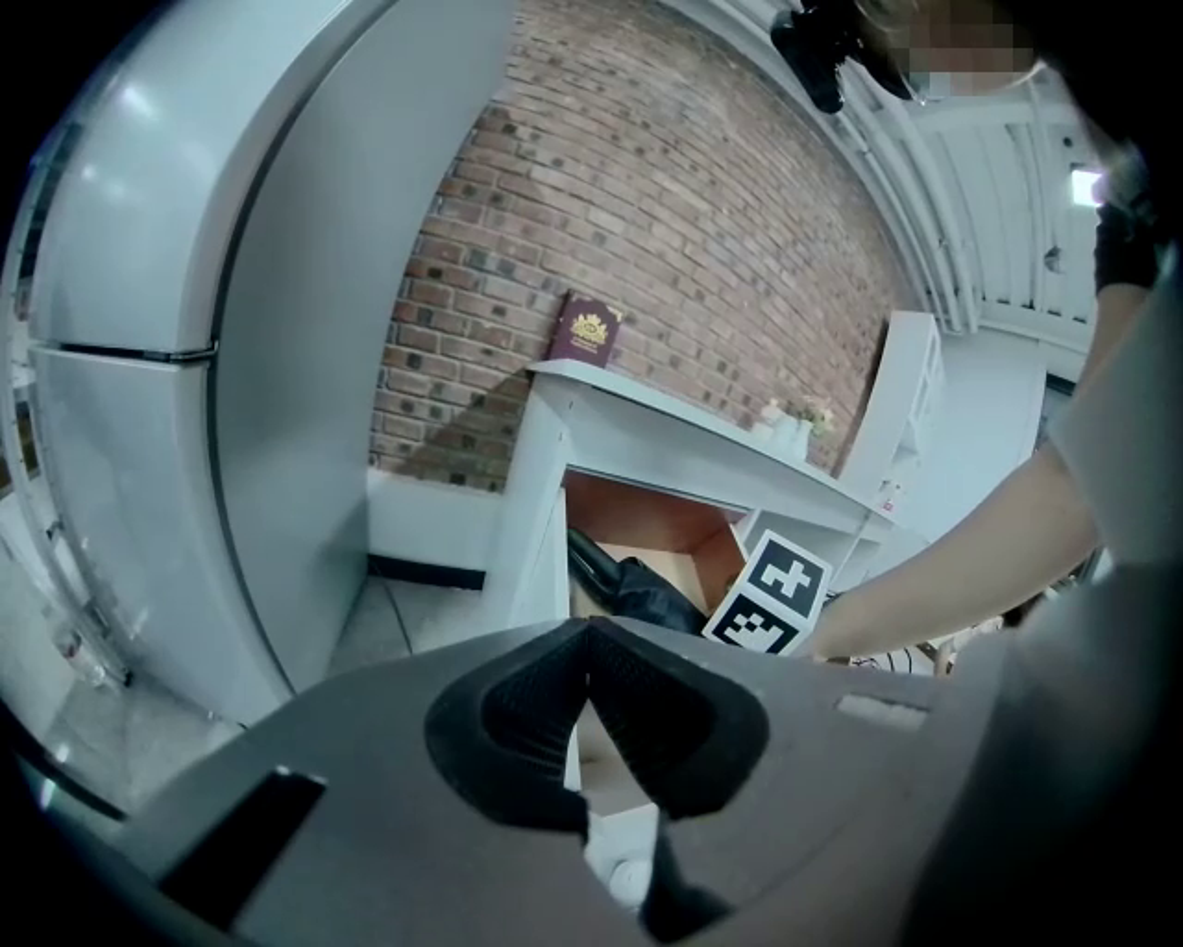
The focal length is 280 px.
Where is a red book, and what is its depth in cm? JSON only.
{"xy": [586, 333], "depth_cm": 68.8}
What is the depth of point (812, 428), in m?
0.981
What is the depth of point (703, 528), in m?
0.411
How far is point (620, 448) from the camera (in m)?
0.284
